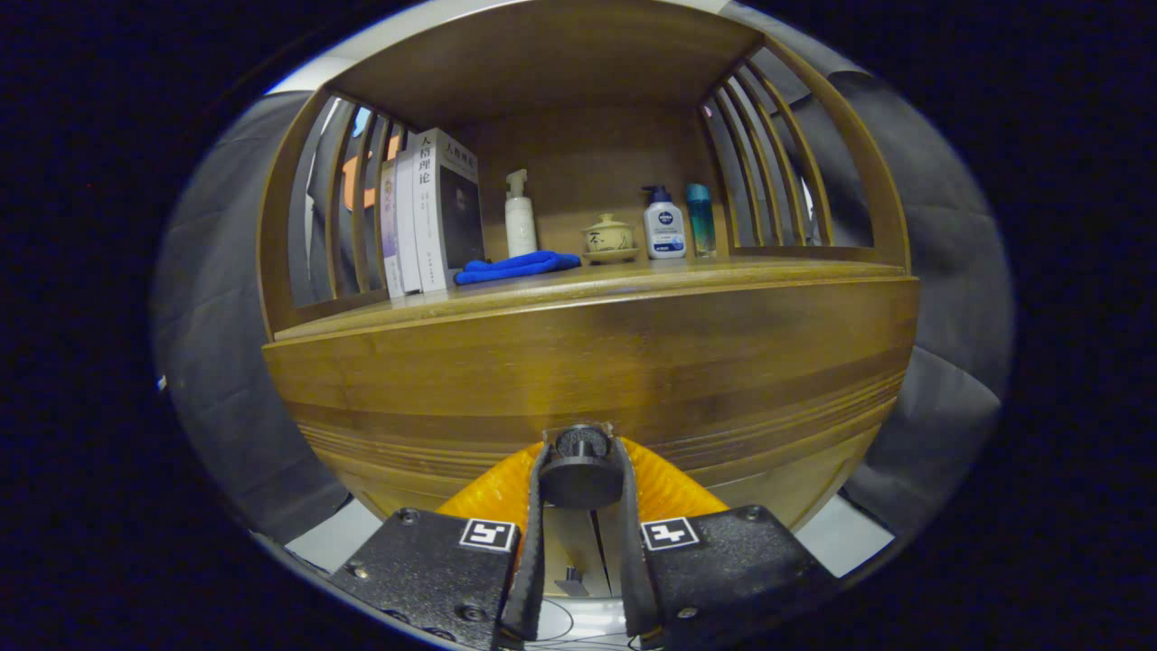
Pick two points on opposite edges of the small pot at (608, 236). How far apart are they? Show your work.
True size ≈ 6.7 cm
Opposite edges: (584, 234), (632, 229)
Size in pixels = √((632 - 584)² + (234 - 229)²) = 48 px
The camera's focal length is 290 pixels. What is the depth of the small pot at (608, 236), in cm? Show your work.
Depth = focal length × true size / size in pixels = 290 × 6.7 / 48 = 40.5 cm
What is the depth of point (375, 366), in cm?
13.8
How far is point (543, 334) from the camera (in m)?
0.132
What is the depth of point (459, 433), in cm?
14.6
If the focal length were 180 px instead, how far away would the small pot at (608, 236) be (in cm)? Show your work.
Depth = focal length × true size / size in pixels = 180 × 6.7 / 48 = 25.1 cm
